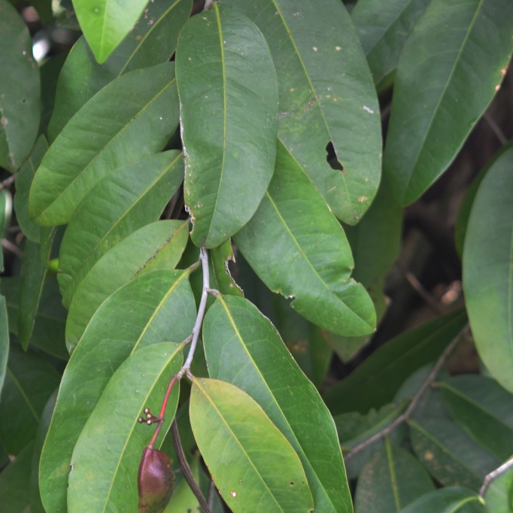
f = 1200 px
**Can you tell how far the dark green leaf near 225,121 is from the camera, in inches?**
20 in

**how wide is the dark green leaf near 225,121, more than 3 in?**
no

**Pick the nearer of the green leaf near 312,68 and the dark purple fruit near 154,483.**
the dark purple fruit

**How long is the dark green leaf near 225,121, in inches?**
4 in

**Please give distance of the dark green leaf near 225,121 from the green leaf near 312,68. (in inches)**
3 in

